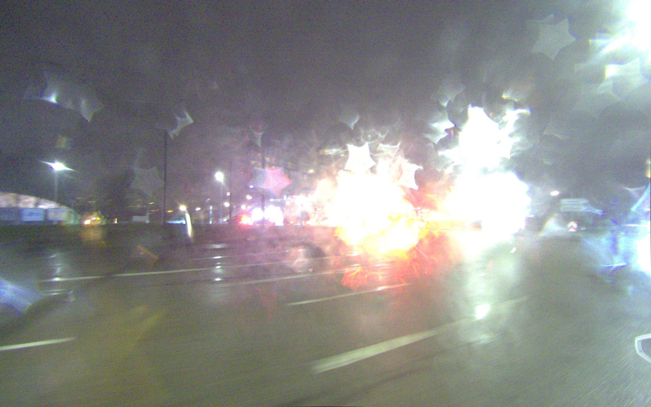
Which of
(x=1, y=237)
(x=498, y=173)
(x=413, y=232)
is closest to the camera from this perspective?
(x=1, y=237)

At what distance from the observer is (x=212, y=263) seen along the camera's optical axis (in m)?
9.28

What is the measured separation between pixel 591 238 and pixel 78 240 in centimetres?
3003

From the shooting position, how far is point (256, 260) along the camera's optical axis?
9.80 meters

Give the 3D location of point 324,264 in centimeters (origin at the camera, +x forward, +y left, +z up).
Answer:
(952, 9, -159)

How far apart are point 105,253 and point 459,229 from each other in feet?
140

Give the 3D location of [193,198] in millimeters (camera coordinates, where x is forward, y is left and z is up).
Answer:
(71968, 29037, 1542)

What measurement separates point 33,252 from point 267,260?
7845mm

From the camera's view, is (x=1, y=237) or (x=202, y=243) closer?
(x=202, y=243)

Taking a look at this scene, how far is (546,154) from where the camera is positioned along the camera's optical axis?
27119 mm

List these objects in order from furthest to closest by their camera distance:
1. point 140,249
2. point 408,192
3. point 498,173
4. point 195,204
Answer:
point 195,204 → point 408,192 → point 498,173 → point 140,249

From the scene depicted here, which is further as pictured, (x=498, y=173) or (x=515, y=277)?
(x=498, y=173)

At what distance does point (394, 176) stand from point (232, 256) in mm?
52628

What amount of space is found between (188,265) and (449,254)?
28.1ft

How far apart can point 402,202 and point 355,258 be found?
5206cm

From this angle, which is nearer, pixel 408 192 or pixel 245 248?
pixel 245 248

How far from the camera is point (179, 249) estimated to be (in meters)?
12.0

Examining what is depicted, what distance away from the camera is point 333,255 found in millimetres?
11057

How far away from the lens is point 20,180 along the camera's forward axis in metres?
65.6

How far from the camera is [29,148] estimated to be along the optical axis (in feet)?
216

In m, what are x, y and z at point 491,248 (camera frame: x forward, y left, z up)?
(13.99, -6.87, -1.72)

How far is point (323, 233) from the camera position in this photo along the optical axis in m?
20.3

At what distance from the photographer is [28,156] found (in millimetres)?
67752
